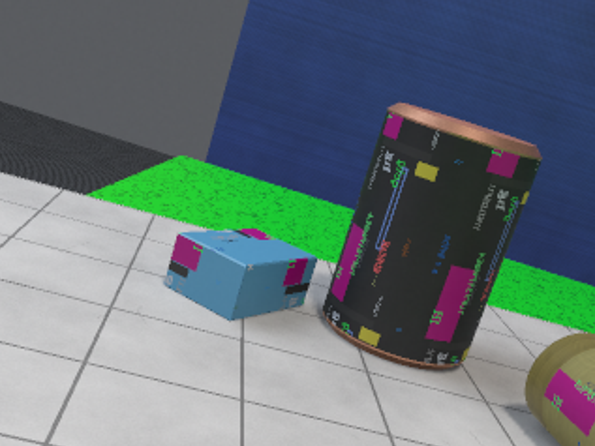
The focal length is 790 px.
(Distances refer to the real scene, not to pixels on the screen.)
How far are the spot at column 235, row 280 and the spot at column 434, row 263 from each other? around 87 millimetres
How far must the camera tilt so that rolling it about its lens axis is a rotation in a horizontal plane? around 78°
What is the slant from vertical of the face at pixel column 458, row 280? around 0°
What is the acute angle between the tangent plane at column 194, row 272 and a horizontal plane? around 90°
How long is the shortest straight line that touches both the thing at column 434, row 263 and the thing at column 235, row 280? around 10 millimetres
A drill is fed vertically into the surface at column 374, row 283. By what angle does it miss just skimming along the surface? around 0°
